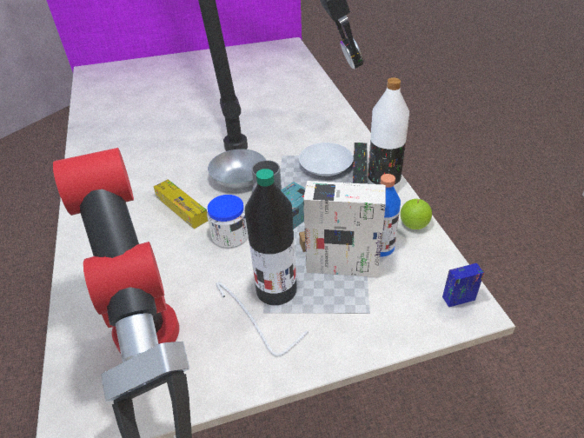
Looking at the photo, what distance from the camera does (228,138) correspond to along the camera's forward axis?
4.751ft

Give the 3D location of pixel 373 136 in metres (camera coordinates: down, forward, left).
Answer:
(-0.202, 1.188, -0.198)

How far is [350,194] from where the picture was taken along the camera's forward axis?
96.3cm

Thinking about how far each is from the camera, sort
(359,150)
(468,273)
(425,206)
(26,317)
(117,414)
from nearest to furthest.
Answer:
(117,414)
(468,273)
(425,206)
(359,150)
(26,317)

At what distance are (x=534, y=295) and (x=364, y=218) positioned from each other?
1404 mm

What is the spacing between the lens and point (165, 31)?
6.381 ft

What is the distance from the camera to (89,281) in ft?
2.52

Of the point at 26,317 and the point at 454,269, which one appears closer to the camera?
the point at 454,269

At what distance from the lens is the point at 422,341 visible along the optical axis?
95.3 centimetres

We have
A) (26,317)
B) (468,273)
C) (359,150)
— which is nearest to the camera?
(468,273)

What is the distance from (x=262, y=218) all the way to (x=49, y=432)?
511mm

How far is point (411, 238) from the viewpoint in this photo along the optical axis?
1.17 metres

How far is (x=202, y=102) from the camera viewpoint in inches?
66.87

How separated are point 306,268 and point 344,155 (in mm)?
441

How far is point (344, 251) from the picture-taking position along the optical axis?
1039mm

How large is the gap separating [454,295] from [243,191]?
619 mm

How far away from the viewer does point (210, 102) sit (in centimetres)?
170.1

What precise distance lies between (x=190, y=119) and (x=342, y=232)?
831 mm

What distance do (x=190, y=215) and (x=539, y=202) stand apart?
1.96 m

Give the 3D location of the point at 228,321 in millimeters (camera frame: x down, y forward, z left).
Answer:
(209, 1016, 130)

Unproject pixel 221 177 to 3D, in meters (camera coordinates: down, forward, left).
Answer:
(-0.113, 1.362, 0.193)

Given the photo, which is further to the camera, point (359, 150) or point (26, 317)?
point (26, 317)
